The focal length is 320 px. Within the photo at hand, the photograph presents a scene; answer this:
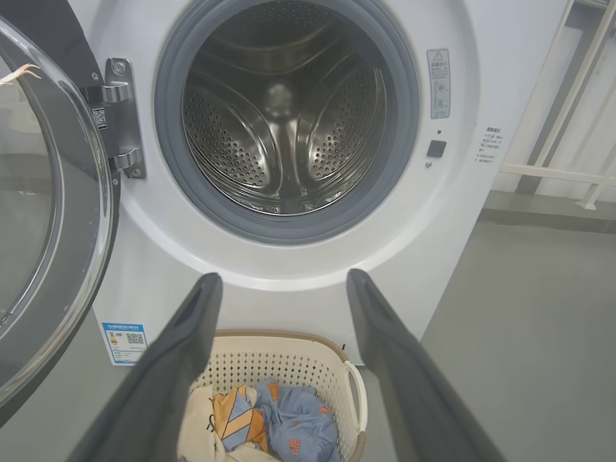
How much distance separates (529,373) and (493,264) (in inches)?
18.02

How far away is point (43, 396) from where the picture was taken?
49.6 centimetres

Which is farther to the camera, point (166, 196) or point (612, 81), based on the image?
point (612, 81)

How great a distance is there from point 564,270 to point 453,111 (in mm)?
1019

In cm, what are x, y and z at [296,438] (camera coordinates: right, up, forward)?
(-1.7, -28.5, 43.6)

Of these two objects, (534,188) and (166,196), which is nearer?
(166,196)

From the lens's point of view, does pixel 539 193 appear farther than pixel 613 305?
Yes

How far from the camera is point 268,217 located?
0.471 m

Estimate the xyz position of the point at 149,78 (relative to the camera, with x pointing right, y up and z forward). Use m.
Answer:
(-0.174, 0.168, 0.333)

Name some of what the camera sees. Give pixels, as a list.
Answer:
- drum (283, 122)

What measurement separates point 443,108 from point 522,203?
129.0 cm

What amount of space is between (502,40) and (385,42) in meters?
0.131

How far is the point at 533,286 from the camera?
0.986 m

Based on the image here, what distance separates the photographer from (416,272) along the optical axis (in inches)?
20.04

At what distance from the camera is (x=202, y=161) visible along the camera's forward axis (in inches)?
16.54

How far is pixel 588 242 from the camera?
4.369 feet

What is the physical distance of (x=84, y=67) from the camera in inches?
10.90

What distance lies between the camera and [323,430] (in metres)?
0.453
